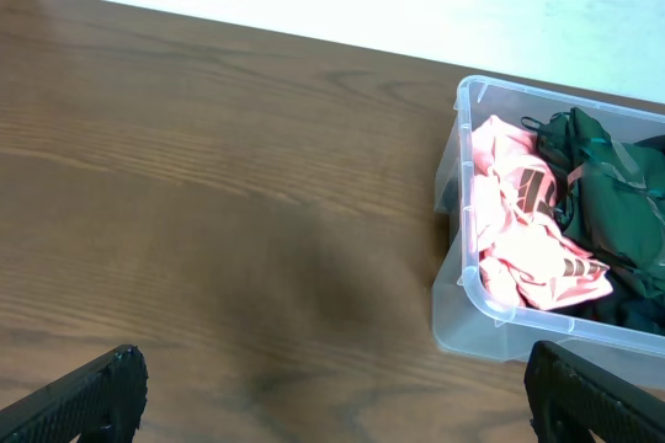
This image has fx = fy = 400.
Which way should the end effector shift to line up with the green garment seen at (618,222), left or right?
Right
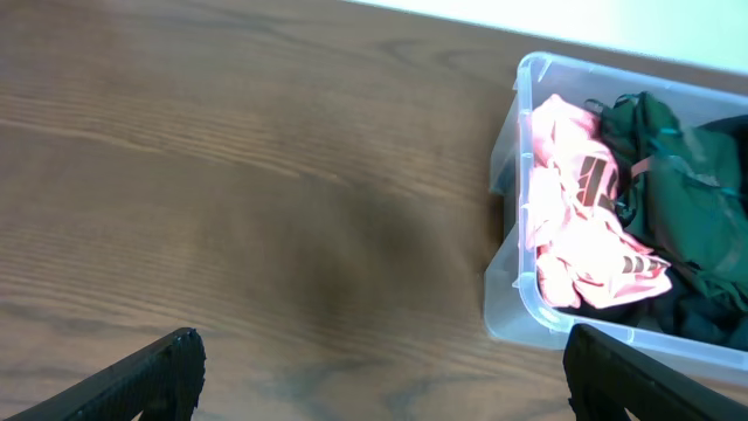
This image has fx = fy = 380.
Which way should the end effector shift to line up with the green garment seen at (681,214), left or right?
Right
